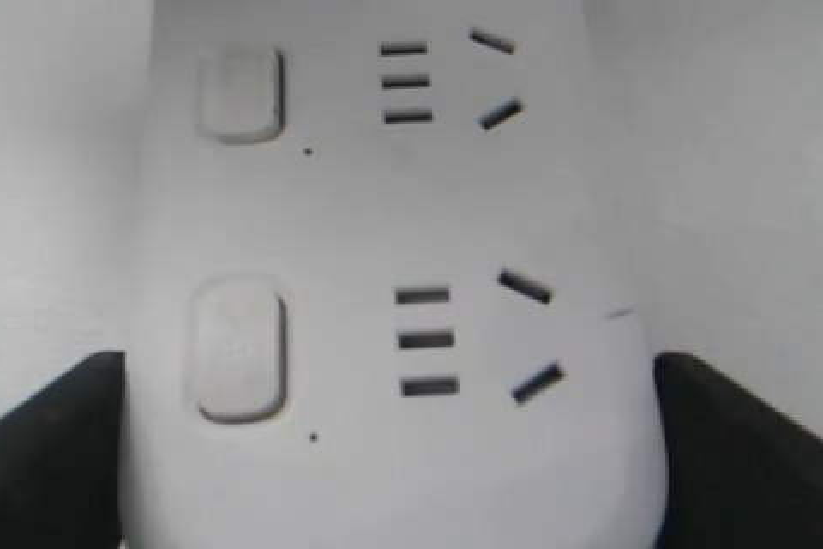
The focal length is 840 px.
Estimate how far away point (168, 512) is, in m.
0.100
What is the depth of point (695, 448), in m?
0.106
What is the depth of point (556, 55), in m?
0.126
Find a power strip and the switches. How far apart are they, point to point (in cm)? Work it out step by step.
Power strip: pixel (393, 484), depth ~ 10.0 cm
Switches: pixel (237, 350), depth ~ 10.7 cm
Offset in the image plane ~ 2.5 cm
Depth offset = 10.7 - 10.0 = 0.7 cm
Straight-line distance = sqrt(offset in the image plane**2 + depth offset**2) = sqrt(2.5**2 + 0.7**2) = 2.6 cm
